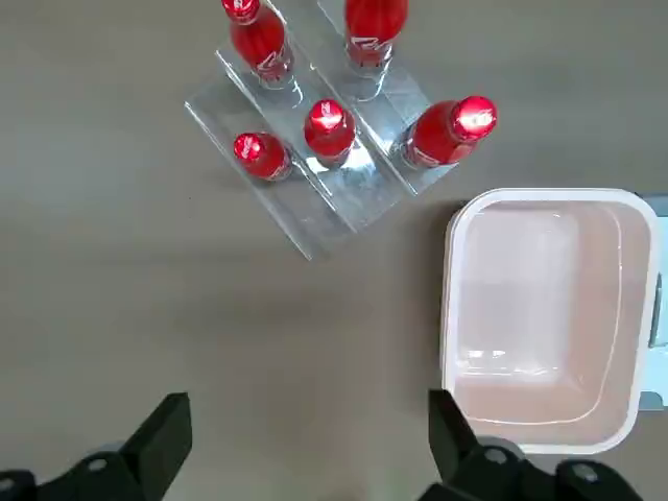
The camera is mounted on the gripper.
left/right distance from the fingertips to the pink basket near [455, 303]
A rough figure will do.

right by 151 mm

